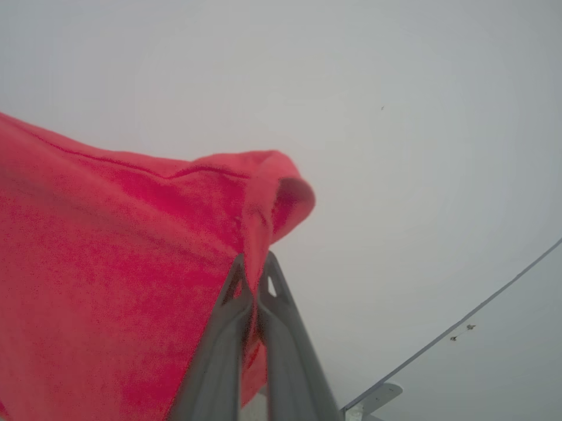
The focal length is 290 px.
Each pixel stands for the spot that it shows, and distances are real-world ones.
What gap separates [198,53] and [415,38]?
0.817ft

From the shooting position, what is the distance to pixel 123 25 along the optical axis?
0.896 feet

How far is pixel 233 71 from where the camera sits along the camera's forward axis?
0.296 m

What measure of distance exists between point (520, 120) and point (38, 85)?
57.9cm

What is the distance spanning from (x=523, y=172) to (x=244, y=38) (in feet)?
1.233

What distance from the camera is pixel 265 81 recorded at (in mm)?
300

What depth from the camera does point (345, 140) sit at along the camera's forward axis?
32.2 cm

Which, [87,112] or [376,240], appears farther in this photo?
[376,240]

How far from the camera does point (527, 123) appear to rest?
371mm

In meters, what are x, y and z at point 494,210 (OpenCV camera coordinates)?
(0.262, 0.000, 0.379)

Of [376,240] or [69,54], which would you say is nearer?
[69,54]

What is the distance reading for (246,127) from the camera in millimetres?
318

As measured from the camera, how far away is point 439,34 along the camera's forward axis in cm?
34.4

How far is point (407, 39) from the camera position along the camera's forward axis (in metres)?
0.346

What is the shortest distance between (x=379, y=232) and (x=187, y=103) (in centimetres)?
28.4

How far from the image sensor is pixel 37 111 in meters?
0.318

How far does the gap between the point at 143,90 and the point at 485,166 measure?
40.4 cm

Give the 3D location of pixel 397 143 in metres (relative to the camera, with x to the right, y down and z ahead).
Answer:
(0.129, -0.074, 0.335)

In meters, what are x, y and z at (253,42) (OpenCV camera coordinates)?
(-0.030, -0.183, 0.311)

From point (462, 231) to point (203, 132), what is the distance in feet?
1.110

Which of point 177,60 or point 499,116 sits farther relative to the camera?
point 499,116
